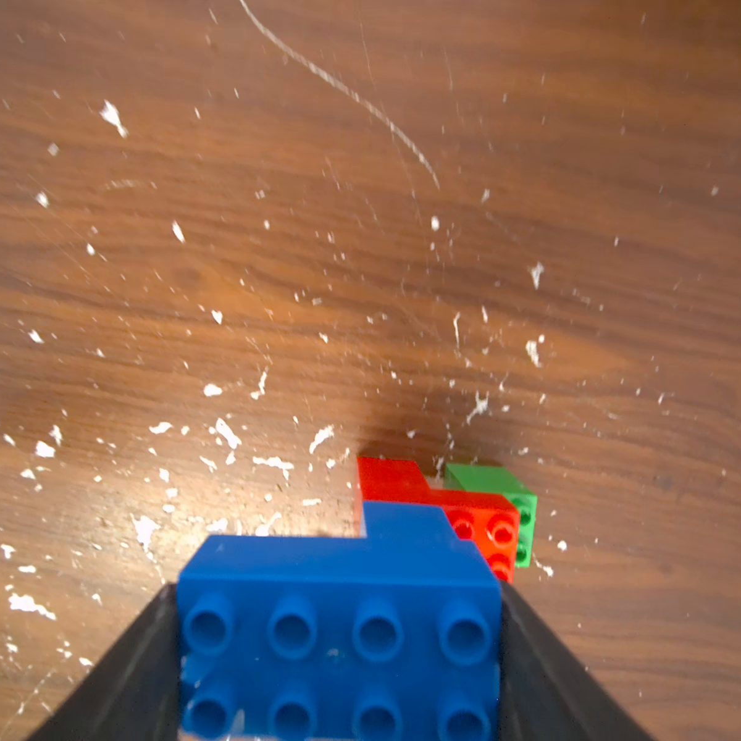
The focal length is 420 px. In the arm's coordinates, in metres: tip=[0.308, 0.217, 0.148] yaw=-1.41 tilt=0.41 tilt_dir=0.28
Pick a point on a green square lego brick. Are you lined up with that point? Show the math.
Green square lego brick: at (486, 480)
Going straight down, the gripper lands at: (326, 610)
Error right in the image ~ 0.073 m
Error up in the image ~ -0.004 m
Image right, in the arm's axes = (cos(yaw), sin(yaw)) = (cos(-1.41), sin(-1.41)) = (0.160, -0.987)
Image up, in the arm's axes = (-sin(yaw), cos(yaw)) = (0.987, 0.160)
Move = error right * image right + error up * image up = 0.073 * (0.160, -0.987) + (-0.004) * (0.987, 0.160) = (0.008, -0.073) m
Goal = tip + move = (0.308, 0.217) + (0.008, -0.073) = (0.316, 0.144) m
Distance to move = sqrt(0.008**2 + (-0.073)**2) = 0.073 m
Lined up (within 0.02 m)? 0.073 >= 0.02, so no
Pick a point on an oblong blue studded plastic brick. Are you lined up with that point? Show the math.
Oblong blue studded plastic brick: at (293, 619)
Going straight down, the gripper lands at: (326, 610)
Error right in the image ~ -0.006 m
Error up in the image ~ 0.009 m (measured in the arm's xy plane; from this camera angle, the point appears below the landing spot)
Image right, in the arm's axes = (cos(yaw), sin(yaw)) = (cos(-1.41), sin(-1.41)) = (0.160, -0.987)
Image up, in the arm's axes = (-sin(yaw), cos(yaw)) = (0.987, 0.160)
Move = error right * image right + error up * image up = -0.006 * (0.160, -0.987) + 0.009 * (0.987, 0.160) = (0.008, 0.007) m
Goal = tip + move = (0.308, 0.217) + (0.008, 0.007) = (0.316, 0.224) m
Distance to move = sqrt(0.008**2 + 0.007**2) = 0.011 m
Lined up (within 0.02 m)? 0.011 < 0.02, so yes
